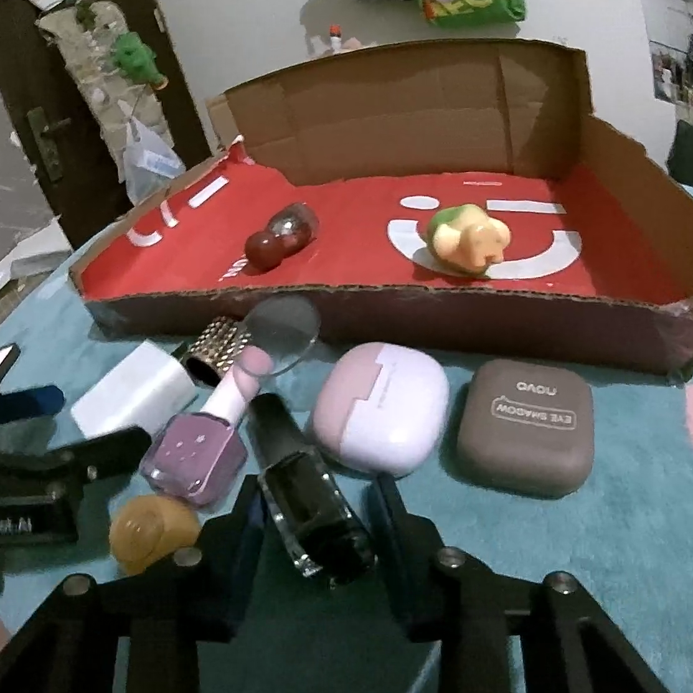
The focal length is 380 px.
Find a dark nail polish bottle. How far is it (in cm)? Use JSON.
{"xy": [324, 534], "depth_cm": 9.7}
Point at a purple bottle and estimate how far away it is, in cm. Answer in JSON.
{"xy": [196, 458], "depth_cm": 13.5}
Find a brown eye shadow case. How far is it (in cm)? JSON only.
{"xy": [525, 436], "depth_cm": 10.8}
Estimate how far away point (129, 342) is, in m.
0.242
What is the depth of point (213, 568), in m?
0.076
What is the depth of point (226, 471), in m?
0.137
